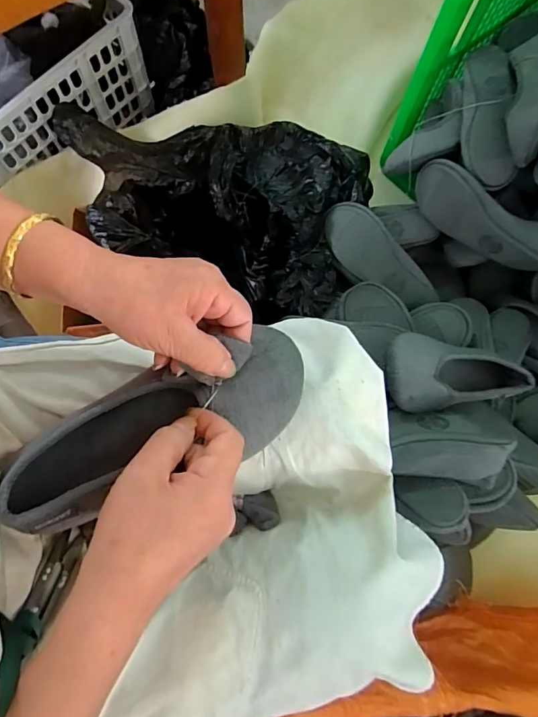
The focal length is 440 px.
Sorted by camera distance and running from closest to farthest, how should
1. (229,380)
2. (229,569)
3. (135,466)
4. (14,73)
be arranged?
(135,466)
(229,380)
(229,569)
(14,73)

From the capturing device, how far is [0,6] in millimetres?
416

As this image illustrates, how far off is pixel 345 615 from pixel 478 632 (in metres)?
0.425

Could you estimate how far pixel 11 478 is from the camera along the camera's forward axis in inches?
11.06

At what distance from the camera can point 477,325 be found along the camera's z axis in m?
0.722

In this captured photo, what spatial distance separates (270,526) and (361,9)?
1163 millimetres

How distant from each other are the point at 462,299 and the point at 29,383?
65.4 cm

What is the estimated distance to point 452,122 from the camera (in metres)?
0.697

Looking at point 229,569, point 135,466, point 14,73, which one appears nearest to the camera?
point 135,466

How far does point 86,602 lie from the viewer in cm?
23.3

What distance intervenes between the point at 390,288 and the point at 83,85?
25.45 inches

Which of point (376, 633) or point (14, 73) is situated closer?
point (376, 633)

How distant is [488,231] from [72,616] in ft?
2.356

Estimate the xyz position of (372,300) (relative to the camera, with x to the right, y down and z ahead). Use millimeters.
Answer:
(157, -92, 689)

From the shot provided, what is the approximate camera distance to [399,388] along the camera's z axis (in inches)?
20.75

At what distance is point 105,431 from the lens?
336 mm

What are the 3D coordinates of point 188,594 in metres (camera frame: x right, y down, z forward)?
(-0.060, 0.172, 0.341)

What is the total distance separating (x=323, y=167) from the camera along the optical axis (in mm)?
720

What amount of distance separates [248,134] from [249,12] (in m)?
0.533

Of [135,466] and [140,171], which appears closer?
[135,466]

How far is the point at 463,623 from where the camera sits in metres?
0.663

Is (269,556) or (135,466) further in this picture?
(269,556)

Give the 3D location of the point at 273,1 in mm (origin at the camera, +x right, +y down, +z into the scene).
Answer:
(12, -846, 971)
